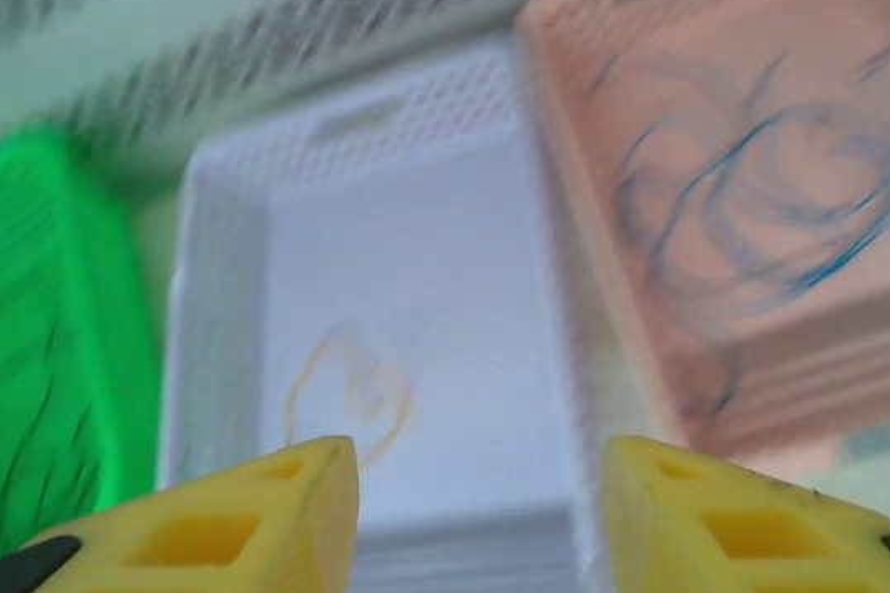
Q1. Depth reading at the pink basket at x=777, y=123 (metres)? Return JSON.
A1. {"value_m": 0.400}

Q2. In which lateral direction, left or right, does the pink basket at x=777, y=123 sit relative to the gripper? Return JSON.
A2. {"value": "right"}

